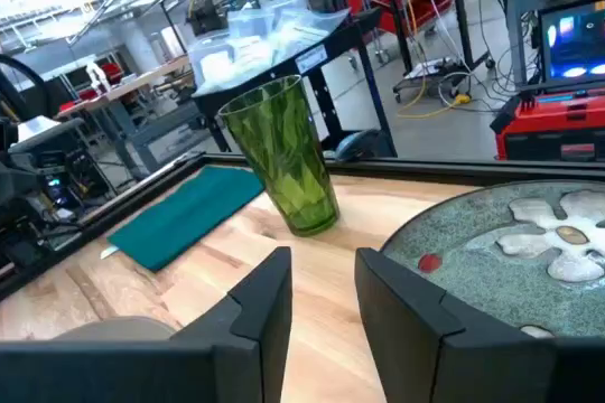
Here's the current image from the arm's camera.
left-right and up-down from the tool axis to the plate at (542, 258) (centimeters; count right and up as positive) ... +16, -7
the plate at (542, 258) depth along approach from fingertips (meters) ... 0.13
